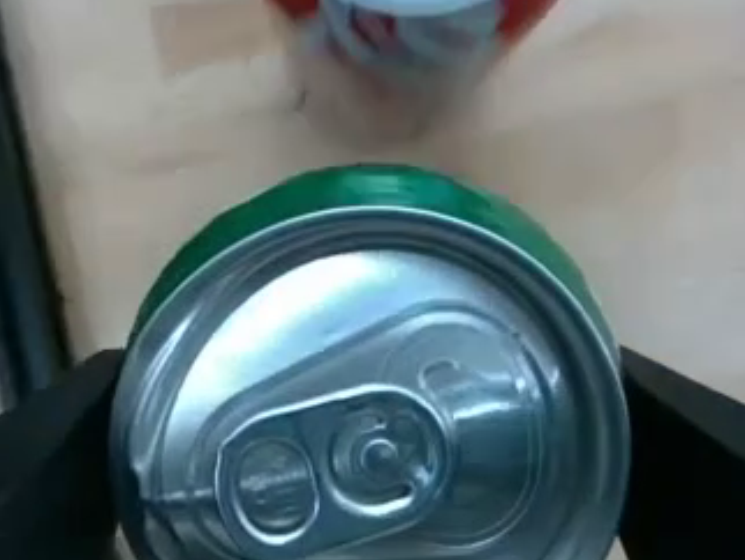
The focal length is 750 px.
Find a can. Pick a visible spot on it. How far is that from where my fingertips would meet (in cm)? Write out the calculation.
Where the fingertips would meet: pixel (361, 387), depth ≈ 11.0 cm
Can: pixel (371, 438), depth ≈ 8.5 cm
Ahead = object depth − fingertip depth = 8.5 − 11.0 = -2.5 cm
Right of the fingertips ≈ -0.1 cm
Down from the fingertips ≈ 0.2 cm
Straight-line distance = √(ahead² + right² + down²) = √((-2.5)² + (-0.1)² + 0.2²) = 2.5 cm
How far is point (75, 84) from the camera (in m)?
0.25
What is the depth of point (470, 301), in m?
0.09
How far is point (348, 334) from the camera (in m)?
0.09
